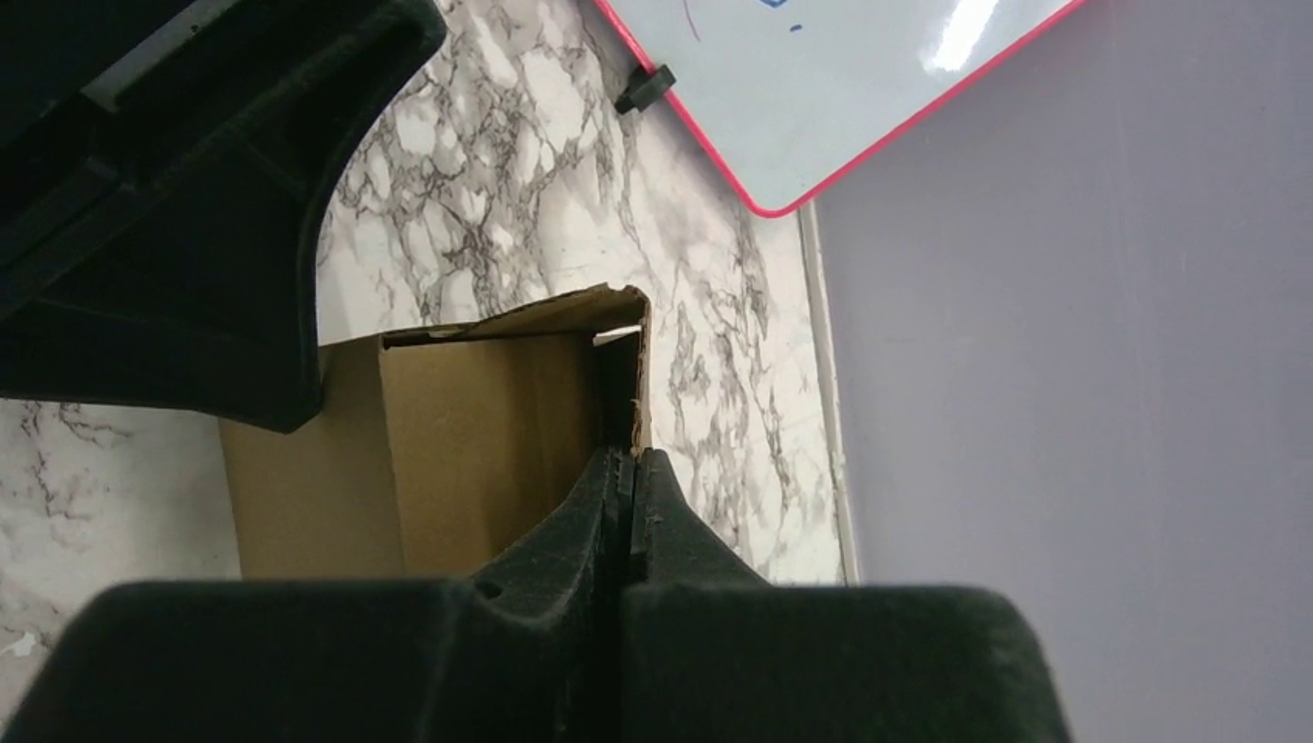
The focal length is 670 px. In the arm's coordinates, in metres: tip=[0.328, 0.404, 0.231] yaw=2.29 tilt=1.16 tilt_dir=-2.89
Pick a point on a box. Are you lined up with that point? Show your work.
Box: pixel (440, 455)
Going straight down, the gripper lands at: (539, 458)
Offset right in the image ~ -0.028 m
Offset up in the image ~ 0.002 m
Image right, in the arm's axes = (cos(yaw), sin(yaw)) = (cos(2.29), sin(2.29)) = (-0.659, 0.752)
Image up, in the arm's axes = (-sin(yaw), cos(yaw)) = (-0.752, -0.659)
Move = offset right * image right + offset up * image up = -0.028 * (-0.659, 0.752) + 0.002 * (-0.752, -0.659) = (0.017, -0.022) m
Target = tip + move = (0.328, 0.404) + (0.017, -0.022) = (0.345, 0.382) m
Distance to move = sqrt(0.017**2 + (-0.022)**2) = 0.028 m
Lined up (within 0.02 m)? 0.028 >= 0.02, so no
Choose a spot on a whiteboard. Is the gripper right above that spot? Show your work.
Whiteboard: pixel (809, 76)
Going straight down, the gripper lands at: (539, 458)
Offset right in the image ~ 0.270 m
Offset up in the image ~ 0.242 m
Image right, in the arm's axes = (cos(yaw), sin(yaw)) = (cos(2.29), sin(2.29)) = (-0.659, 0.752)
Image up, in the arm's axes = (-sin(yaw), cos(yaw)) = (-0.752, -0.659)
Move = offset right * image right + offset up * image up = 0.270 * (-0.659, 0.752) + 0.242 * (-0.752, -0.659) = (-0.360, 0.044) m
Target = tip + move = (0.328, 0.404) + (-0.360, 0.044) = (-0.032, 0.448) m
Distance to move = sqrt((-0.360)**2 + 0.044**2) = 0.363 m
Lined up (within 0.02 m)? 0.363 >= 0.02, so no
